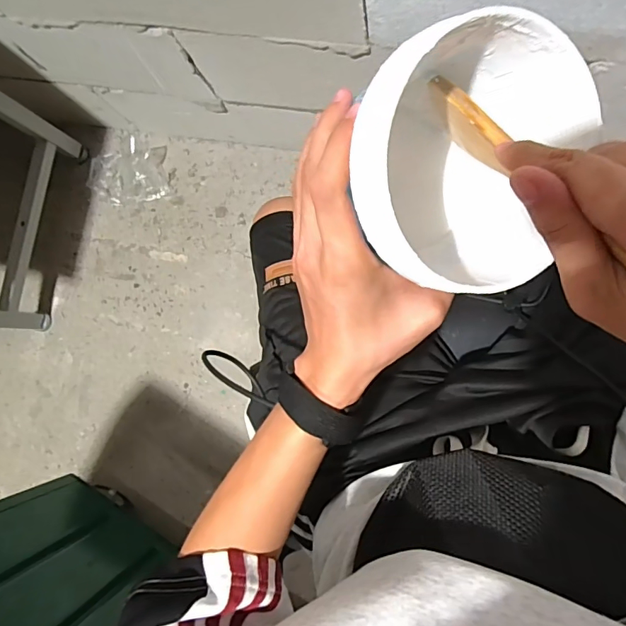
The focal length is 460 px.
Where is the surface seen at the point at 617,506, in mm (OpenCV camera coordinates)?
(228, 145, 341)

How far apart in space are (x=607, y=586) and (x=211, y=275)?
0.876m

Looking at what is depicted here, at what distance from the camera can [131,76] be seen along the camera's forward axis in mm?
819

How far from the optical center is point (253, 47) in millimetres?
684

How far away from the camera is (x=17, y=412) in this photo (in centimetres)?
101.7

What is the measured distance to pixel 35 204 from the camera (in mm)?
970

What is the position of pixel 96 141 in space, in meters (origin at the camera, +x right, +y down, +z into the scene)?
(-0.515, -0.407, 1.085)

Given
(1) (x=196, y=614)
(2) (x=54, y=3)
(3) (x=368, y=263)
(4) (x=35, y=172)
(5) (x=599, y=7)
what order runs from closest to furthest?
(3) (x=368, y=263) < (1) (x=196, y=614) < (5) (x=599, y=7) < (2) (x=54, y=3) < (4) (x=35, y=172)

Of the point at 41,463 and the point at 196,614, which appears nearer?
the point at 196,614

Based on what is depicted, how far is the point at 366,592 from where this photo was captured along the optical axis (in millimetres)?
270

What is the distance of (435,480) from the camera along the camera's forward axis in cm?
35.4

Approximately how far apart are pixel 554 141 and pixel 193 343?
0.867 m

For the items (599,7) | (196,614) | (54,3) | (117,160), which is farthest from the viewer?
(117,160)

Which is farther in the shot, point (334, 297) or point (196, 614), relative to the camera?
point (196, 614)

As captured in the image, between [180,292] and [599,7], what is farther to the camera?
[180,292]

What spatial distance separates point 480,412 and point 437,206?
0.208 metres

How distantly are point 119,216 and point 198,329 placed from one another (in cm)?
32.5

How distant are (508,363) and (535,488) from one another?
0.524 ft

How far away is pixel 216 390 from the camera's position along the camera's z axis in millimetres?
1018

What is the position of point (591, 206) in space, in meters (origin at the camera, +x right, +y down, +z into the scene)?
(0.098, -0.038, 0.160)

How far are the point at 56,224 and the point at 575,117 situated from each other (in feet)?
3.454

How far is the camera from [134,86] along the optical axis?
85.8 cm

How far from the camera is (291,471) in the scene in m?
0.298
